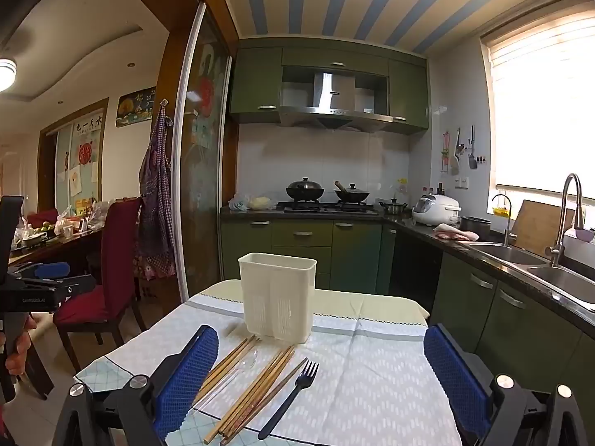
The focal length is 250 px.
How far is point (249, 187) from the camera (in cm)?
232.2
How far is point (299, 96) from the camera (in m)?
2.118
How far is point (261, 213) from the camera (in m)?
1.890
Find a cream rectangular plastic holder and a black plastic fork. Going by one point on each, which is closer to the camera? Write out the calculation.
Cream rectangular plastic holder: pixel (277, 284), depth ~ 45.3 cm
Black plastic fork: pixel (307, 375), depth ~ 38.8 cm
Depths: 38.8 < 45.3
Closer: black plastic fork
